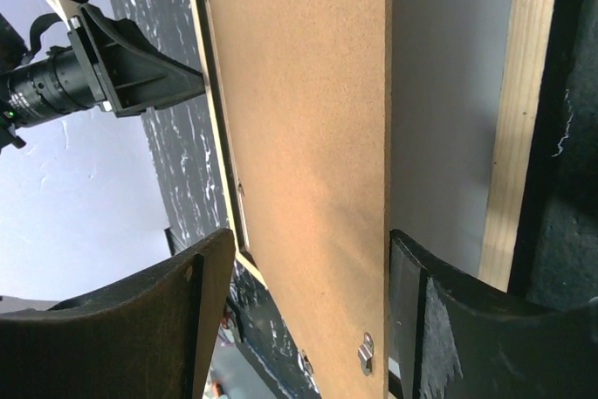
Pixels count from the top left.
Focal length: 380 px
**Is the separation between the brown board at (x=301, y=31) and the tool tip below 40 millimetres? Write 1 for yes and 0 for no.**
0

